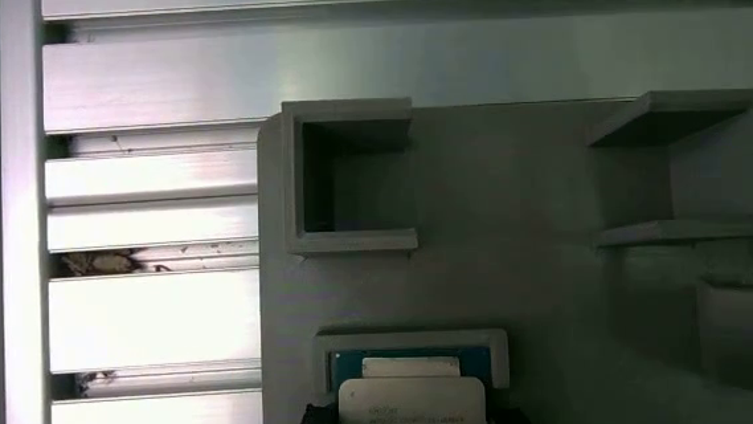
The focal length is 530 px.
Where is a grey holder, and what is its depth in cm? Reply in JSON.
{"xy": [698, 150], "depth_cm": 15.5}
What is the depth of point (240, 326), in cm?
17.2
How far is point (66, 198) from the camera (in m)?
0.175
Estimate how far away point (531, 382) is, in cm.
16.6
